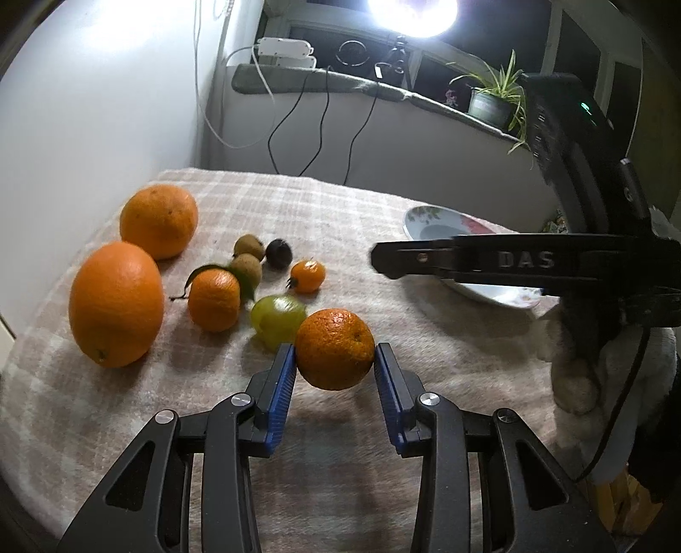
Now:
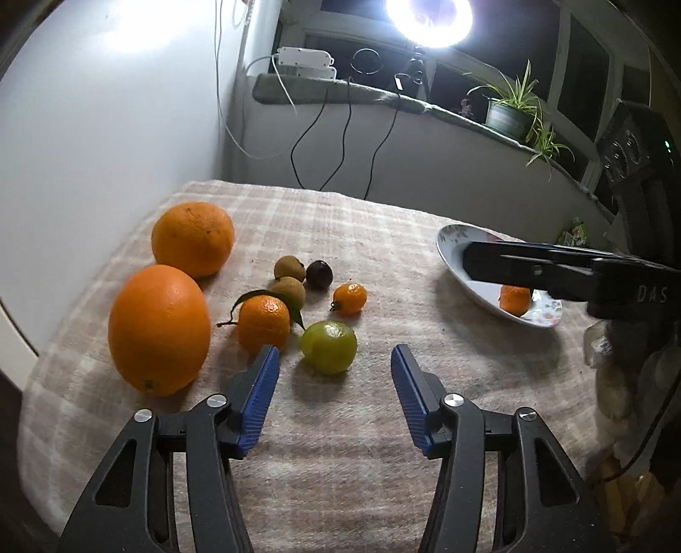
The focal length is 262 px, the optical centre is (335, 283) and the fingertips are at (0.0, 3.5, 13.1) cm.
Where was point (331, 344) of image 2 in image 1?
[278, 318]
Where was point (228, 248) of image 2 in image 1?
[190, 228]
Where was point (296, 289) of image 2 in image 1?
[251, 265]
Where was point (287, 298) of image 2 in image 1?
[240, 273]
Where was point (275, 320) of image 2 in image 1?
[223, 293]
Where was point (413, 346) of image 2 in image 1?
[372, 325]
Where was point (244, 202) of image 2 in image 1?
[215, 188]
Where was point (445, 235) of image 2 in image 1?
[415, 216]
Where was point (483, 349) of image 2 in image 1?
[451, 330]
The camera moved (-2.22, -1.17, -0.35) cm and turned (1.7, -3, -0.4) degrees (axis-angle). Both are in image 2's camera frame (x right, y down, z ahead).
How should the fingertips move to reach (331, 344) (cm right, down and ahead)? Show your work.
In image 1: (278, 318)
Lens distortion: small
Without the rotation = (278, 318) rotated by (-1.7, 3, 0.4) degrees = (292, 325)
Parallax in x = 292 − 331 = -39 px
Pixels from centre = 292 − 335 = -43 px
Depth = (focal length × move right − pixels from centre × move ahead) / parallax = (262 × (-2.22) − (-43) × (-0.35)) / (-39) = (-581.64 − 15.05) / (-39) = -596.69 / (-39) = 15.3 cm
Right of the camera = (x − centre x) × depth / focal length = (331 − 335) × 15.3 / 262 = -0.2 cm
Down from the camera = (y − centre y) × depth / focal length = (344 − 283) × 15.3 / 262 = 3.6 cm
From the fingertips = (right, down, depth) − fingertips = (-0.2, 3.6, 15.3) − (0.0, 3.5, 13.1) = (-0.2, 0.1, 2.2) cm
Would the fingertips close on that exact spot? no
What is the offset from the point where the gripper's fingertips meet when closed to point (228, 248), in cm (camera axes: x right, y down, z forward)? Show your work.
In image 1: (190, 228)
Lens distortion: too large to triangulate
Depth by eye ≈ 20.3 cm
Right of the camera ≈ -8.9 cm
Down from the camera ≈ -2.9 cm
From the fingertips = (right, down, depth) − fingertips = (-8.9, -2.9, 20.3) − (0.0, 3.5, 13.1) = (-8.9, -6.4, 7.2) cm
Would the fingertips close on that exact spot? no
